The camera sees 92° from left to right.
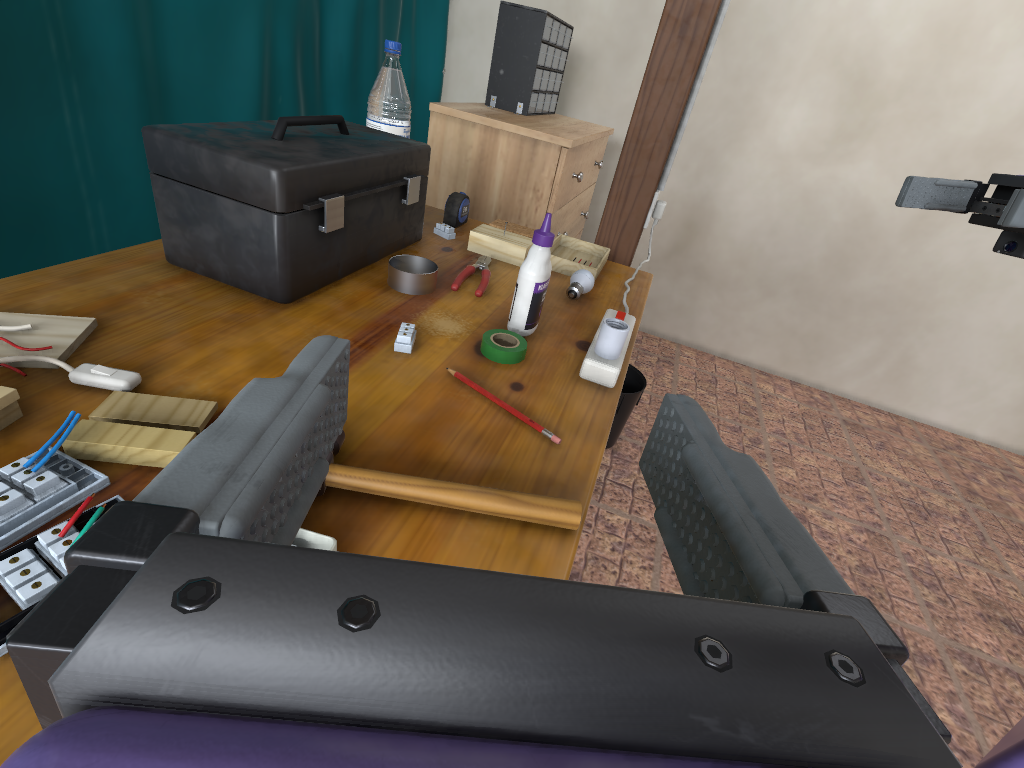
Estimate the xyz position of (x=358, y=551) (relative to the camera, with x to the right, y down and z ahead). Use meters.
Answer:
(-0.119, 0.129, 0.381)

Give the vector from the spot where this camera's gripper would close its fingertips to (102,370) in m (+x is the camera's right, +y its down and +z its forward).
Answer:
(-0.386, -0.020, 0.314)

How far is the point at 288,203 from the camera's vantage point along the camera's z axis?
0.601 m

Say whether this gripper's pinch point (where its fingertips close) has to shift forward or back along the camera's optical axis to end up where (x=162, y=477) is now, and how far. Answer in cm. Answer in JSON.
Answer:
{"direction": "back", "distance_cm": 7.2}

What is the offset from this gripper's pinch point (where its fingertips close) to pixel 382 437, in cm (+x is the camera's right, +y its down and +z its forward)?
(-12.7, 4.7, 33.9)

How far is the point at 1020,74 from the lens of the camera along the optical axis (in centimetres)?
182.6

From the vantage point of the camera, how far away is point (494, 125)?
1435mm

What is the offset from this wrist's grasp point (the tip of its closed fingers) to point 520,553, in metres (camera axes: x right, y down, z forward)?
(0.009, 0.134, 0.256)

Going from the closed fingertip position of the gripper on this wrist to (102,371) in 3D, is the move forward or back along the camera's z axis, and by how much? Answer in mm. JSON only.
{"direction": "forward", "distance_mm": 313}

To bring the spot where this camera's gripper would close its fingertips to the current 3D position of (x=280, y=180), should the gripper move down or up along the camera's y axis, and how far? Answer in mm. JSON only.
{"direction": "up", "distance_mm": 246}

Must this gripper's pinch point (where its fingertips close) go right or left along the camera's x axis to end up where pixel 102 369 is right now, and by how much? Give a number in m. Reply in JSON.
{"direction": "left", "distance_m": 0.386}

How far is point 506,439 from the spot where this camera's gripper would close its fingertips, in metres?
0.379

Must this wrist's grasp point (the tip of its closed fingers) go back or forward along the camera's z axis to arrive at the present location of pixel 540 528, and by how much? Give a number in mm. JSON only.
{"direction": "forward", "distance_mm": 283}

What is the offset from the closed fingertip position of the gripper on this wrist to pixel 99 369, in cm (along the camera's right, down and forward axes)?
(-38.8, -2.0, 31.3)

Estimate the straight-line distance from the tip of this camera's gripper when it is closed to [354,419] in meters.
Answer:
0.388

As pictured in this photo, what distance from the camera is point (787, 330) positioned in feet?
8.225

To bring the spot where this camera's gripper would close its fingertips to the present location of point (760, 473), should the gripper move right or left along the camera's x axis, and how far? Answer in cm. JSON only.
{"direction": "right", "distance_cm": 6.2}
